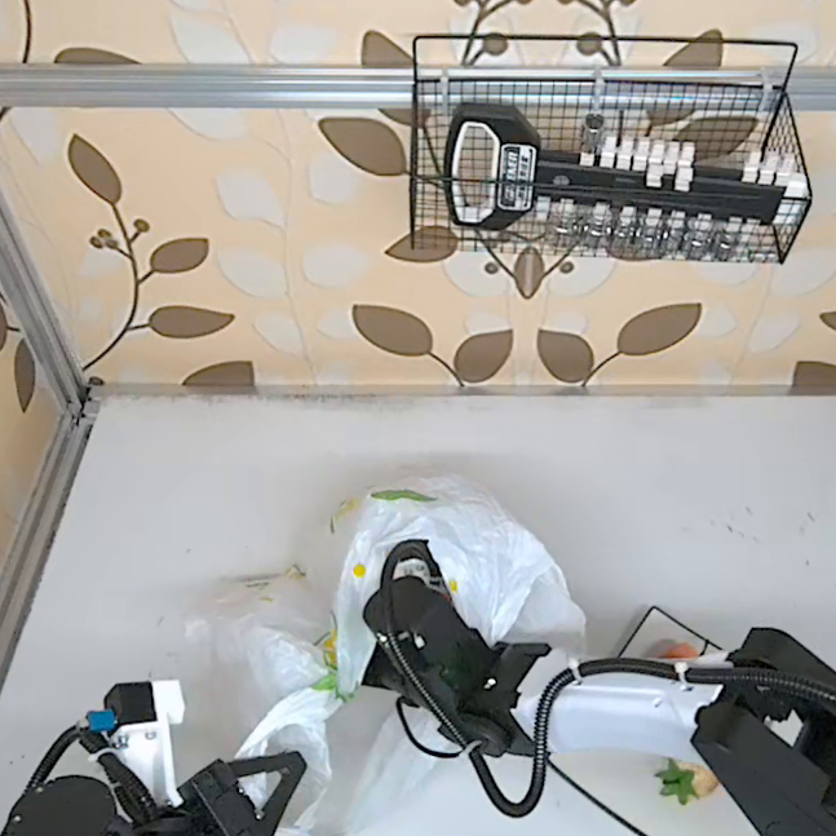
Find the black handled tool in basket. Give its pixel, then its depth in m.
(498, 172), 0.859 m
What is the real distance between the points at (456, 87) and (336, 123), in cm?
14.1
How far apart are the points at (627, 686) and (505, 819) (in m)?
0.134
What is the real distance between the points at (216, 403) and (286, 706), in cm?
63.1
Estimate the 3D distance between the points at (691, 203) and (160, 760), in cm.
64.0
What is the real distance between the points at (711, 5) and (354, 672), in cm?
68.7
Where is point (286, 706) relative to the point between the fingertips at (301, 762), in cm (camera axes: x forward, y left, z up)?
-1.3, 0.9, 4.5
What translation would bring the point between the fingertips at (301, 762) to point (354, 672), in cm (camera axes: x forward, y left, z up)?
5.9, -3.2, 5.6
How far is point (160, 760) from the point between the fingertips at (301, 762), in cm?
11.0
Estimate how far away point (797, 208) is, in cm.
85.4
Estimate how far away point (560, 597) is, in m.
0.818
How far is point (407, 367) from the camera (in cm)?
123.8
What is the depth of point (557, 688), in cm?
66.2
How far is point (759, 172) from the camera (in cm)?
83.6
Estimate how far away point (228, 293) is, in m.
1.148
